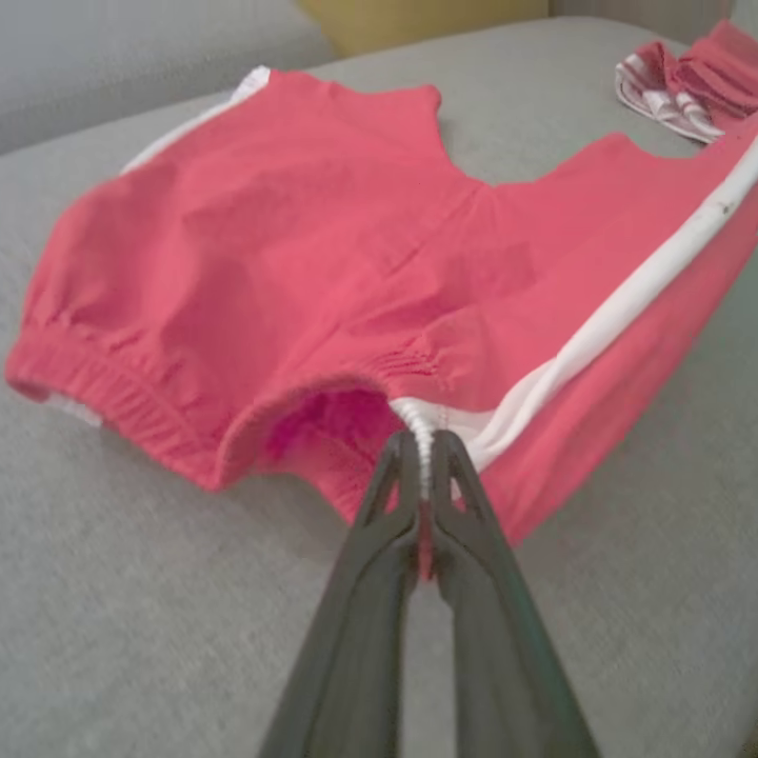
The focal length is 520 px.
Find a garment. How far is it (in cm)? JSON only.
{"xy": [297, 241], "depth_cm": 24.7}
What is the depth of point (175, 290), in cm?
19.5
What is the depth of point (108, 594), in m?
0.16
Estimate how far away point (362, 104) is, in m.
0.34
